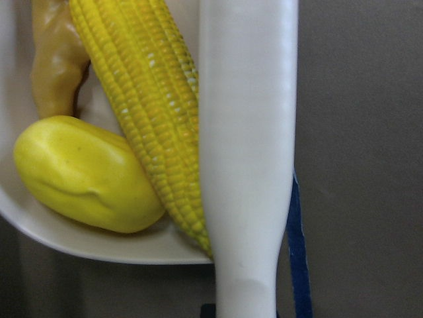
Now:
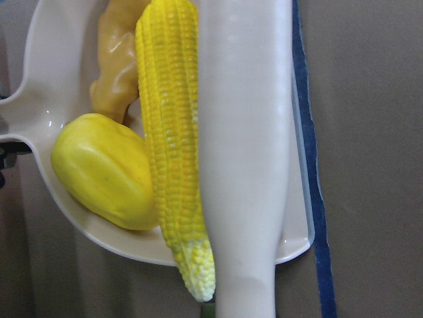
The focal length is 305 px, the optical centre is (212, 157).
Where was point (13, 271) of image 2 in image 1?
out of view
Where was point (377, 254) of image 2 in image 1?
[358, 244]
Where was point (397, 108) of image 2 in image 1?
[381, 77]
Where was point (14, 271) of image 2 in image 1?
out of view
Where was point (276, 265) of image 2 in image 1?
hidden
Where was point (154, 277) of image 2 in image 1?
[108, 275]
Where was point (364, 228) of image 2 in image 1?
[343, 215]
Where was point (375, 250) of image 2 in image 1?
[356, 239]
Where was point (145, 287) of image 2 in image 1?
[97, 287]
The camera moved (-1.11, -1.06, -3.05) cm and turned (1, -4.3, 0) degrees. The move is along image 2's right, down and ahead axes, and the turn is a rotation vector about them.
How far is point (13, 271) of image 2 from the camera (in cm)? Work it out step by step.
Match in image 1: out of view, so can't triangulate
Estimated depth ≈ 34.1 cm
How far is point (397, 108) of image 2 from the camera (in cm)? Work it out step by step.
Match in image 1: (381, 77)
Lens distortion: small
With the camera's turn undone = (381, 77) rotated by (-1, 4.3, 0) degrees = (411, 79)
Parallax in y = 79 − 108 = -29 px
Pixels from centre = 79 − 157 = -78 px
Depth = (focal length × move down − pixels from centre × move ahead) / parallax = (305 × (-1.06) − (-78) × (-3.05)) / (-29) = (-323.3 − 237.9) / (-29) = -561.2 / (-29) = 19.4 cm
